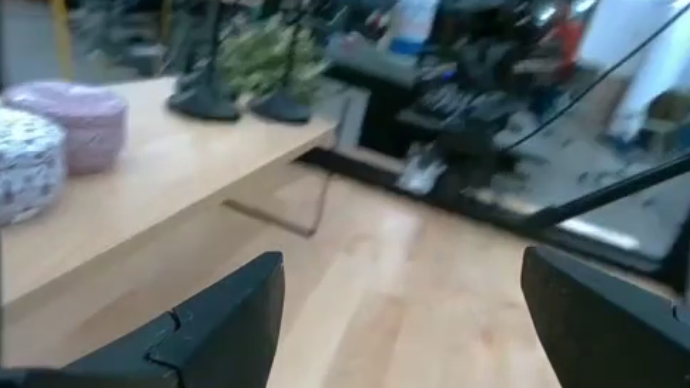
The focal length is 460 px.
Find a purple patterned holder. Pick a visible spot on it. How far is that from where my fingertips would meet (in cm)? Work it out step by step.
Where the fingertips would meet: pixel (400, 265), depth ≈ 11.0 cm
Purple patterned holder: pixel (89, 110), depth ≈ 25.4 cm
Forward = object depth − fingertip depth = 25.4 − 11.0 = 14.4 cm
Right of the fingertips ≈ -15.9 cm
Down from the fingertips ≈ -6.0 cm
Straight-line distance = √(forward² + right² + down²) = √(14.4² + (-15.9)² + (-6.0)²) = 22.3 cm
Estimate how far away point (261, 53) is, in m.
0.647
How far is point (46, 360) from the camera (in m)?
0.317
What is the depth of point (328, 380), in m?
0.367
